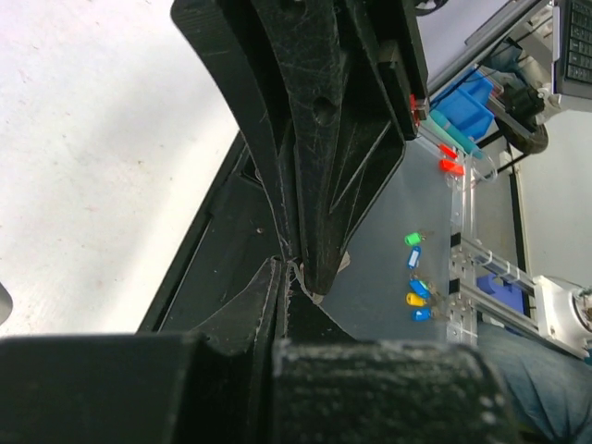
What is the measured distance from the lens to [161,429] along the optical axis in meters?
0.031

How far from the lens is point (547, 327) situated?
2.666 ft

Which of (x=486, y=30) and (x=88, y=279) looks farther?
(x=486, y=30)

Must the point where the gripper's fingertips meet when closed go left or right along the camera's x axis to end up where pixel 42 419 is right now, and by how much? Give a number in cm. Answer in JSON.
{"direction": "left", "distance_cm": 1.6}

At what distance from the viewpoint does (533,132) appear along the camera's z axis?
1.331 metres

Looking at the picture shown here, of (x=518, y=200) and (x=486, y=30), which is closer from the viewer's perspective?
(x=486, y=30)

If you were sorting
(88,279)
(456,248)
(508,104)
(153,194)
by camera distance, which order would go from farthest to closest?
(508,104) > (456,248) > (153,194) > (88,279)

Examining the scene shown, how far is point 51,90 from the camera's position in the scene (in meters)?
0.512

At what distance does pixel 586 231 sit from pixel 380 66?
255.7 cm

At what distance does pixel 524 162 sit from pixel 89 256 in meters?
3.009

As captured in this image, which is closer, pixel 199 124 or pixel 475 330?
pixel 199 124

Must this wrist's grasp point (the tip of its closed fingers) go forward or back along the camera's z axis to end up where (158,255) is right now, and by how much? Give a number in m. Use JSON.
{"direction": "forward", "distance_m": 0.349}

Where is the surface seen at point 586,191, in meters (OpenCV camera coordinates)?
(1.770, -0.207, 2.172)

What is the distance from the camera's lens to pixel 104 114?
0.536 meters

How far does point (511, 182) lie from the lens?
2732 millimetres

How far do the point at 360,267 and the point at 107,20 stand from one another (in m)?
0.607

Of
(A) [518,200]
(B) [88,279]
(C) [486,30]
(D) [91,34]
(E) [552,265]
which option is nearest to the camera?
(B) [88,279]

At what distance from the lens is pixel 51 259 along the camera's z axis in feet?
1.427

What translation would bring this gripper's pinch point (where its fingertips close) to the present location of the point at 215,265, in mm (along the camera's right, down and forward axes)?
(-110, 41, 381)

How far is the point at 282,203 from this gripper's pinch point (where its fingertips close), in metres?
0.027

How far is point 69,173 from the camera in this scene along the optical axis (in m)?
0.482

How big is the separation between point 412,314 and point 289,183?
0.616 metres

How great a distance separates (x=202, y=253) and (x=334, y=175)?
0.414 m

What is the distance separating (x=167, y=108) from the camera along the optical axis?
1.949 ft

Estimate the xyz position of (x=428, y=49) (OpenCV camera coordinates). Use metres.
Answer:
(0.278, -0.364, 0.744)

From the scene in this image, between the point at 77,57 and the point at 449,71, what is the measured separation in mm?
684

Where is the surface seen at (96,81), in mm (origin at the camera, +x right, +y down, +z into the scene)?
(-302, -221, 551)
